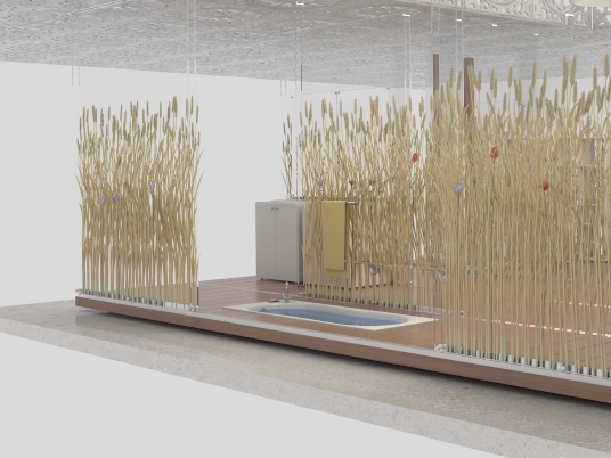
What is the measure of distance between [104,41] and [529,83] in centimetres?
449

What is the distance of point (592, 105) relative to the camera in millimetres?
5338

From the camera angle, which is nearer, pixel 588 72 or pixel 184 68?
pixel 588 72

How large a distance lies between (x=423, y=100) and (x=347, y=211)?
1178 mm

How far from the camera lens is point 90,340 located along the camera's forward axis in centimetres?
789

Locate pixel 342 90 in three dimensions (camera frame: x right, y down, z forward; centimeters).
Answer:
(31, -116, 845)

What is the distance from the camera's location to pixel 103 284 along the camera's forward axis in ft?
29.5

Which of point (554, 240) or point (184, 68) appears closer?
point (554, 240)

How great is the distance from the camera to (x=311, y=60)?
8.70 m

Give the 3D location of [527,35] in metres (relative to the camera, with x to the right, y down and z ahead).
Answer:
(1.23, -1.08, 5.61)

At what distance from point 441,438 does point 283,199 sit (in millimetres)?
5508

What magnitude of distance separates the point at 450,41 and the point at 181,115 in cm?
275

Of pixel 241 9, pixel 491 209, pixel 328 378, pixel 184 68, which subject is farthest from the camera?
pixel 241 9

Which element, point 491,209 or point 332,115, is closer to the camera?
point 491,209

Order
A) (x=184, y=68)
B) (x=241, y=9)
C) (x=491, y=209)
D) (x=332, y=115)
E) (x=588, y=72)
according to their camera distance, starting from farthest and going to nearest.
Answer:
1. (x=241, y=9)
2. (x=332, y=115)
3. (x=184, y=68)
4. (x=491, y=209)
5. (x=588, y=72)

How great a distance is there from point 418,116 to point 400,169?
1.48 feet

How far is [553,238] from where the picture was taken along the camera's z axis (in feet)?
18.2

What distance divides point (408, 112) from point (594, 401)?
10.0ft

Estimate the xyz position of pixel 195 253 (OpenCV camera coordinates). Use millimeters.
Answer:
(-876, 193, 8044)

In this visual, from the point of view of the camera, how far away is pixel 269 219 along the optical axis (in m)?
10.3

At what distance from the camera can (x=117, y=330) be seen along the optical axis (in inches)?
323

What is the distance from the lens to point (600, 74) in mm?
5294

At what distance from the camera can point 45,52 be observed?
547 inches
